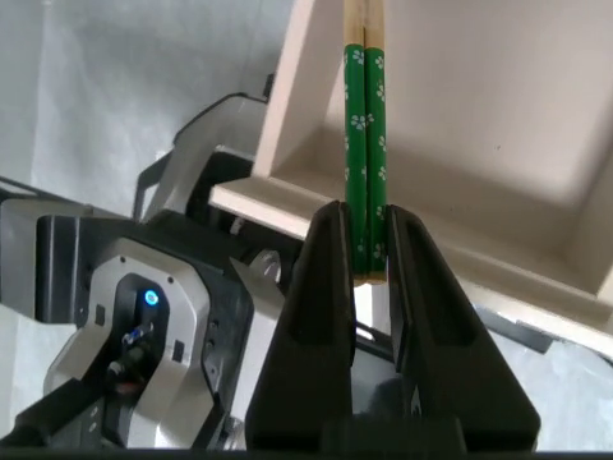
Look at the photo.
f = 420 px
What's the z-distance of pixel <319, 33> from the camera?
It's roughly 16.9 inches from the lens.

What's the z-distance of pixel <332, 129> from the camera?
It's roughly 20.9 inches from the lens.

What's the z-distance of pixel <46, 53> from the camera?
It's roughly 43.6 inches from the lens.

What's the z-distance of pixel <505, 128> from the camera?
It's roughly 18.3 inches from the lens.

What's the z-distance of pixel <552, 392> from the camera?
It's roughly 34.1 inches from the lens.

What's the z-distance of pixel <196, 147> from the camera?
It's roughly 30.9 inches from the lens.

